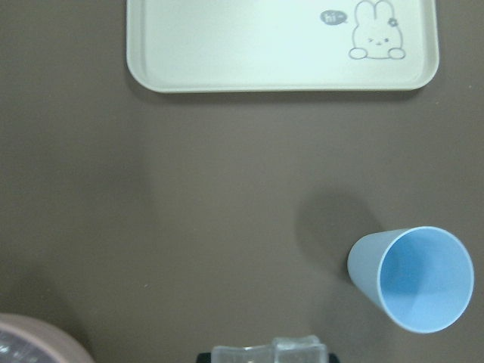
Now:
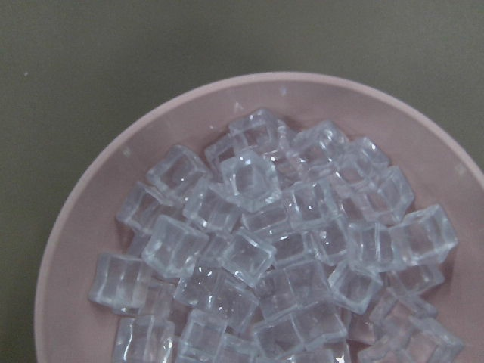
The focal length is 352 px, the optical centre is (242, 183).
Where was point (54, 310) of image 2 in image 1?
out of view
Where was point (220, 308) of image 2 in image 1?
out of view
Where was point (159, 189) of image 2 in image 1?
out of view
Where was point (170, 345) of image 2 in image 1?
out of view
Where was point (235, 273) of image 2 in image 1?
out of view
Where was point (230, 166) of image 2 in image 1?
out of view
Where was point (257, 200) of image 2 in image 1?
out of view
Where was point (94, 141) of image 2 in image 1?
out of view
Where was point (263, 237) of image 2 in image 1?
out of view
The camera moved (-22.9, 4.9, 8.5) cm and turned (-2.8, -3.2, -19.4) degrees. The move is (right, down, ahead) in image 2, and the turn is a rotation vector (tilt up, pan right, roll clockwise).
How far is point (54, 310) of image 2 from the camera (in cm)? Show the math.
Same point in image 1: out of view, so can't triangulate
Depth by eye ≈ 15.5 cm
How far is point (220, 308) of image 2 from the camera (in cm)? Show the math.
Same point in image 1: out of view, so can't triangulate
Depth by eye ≈ 20.3 cm
